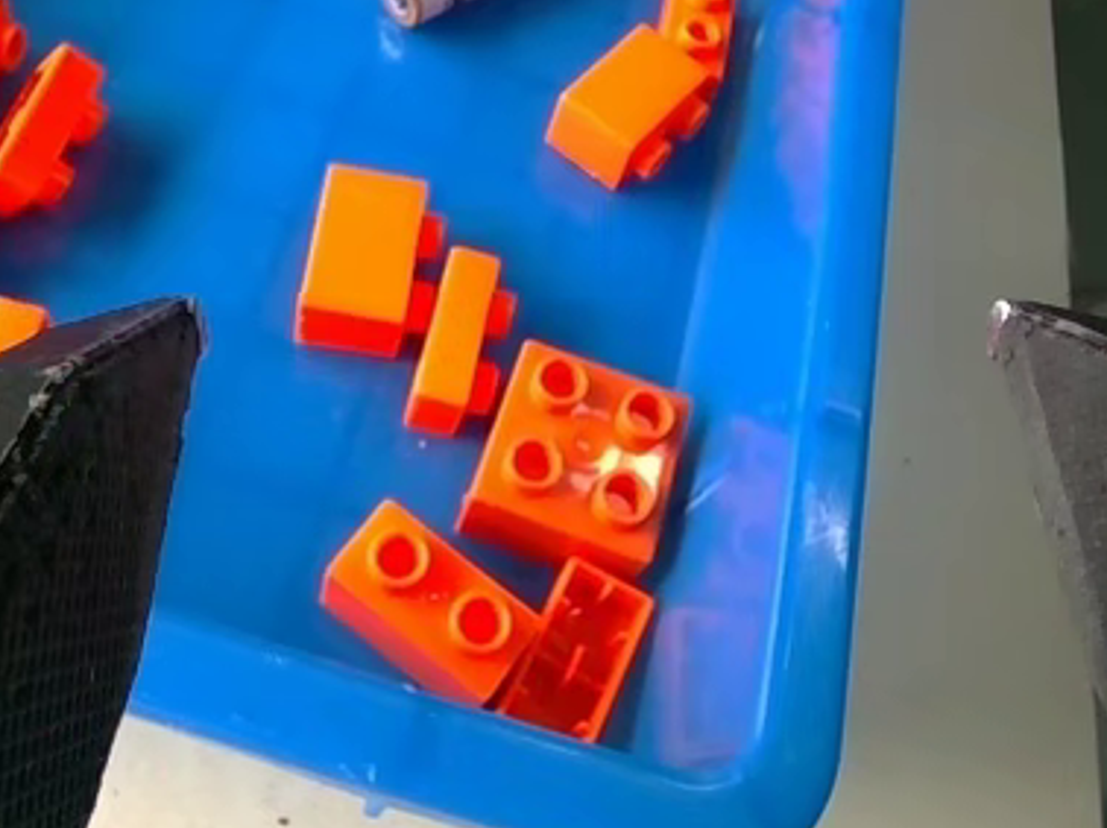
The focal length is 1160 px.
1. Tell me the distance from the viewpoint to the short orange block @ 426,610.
Approximately 16.5 centimetres.
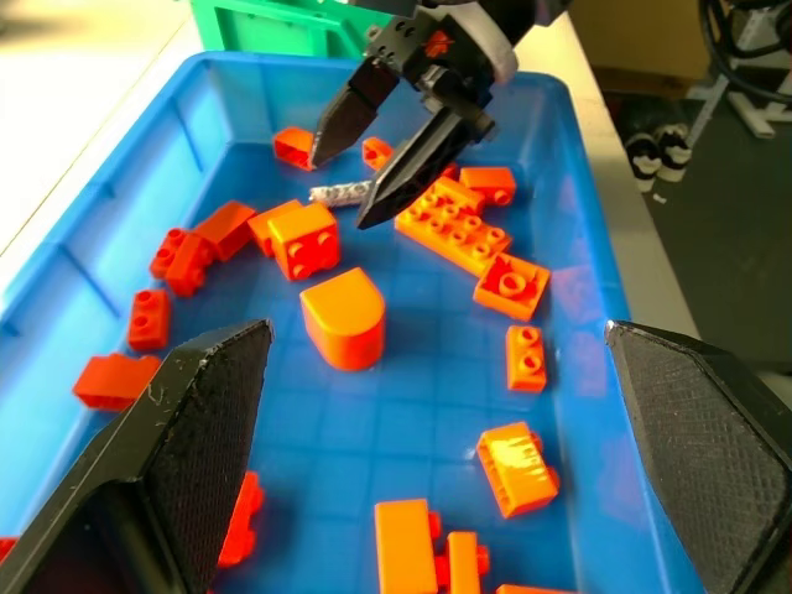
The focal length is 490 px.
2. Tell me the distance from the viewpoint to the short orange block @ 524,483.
Approximately 17.8 centimetres.
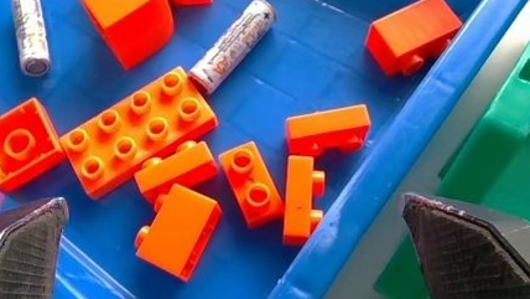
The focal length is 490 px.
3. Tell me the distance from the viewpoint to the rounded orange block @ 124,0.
Approximately 20.4 centimetres.
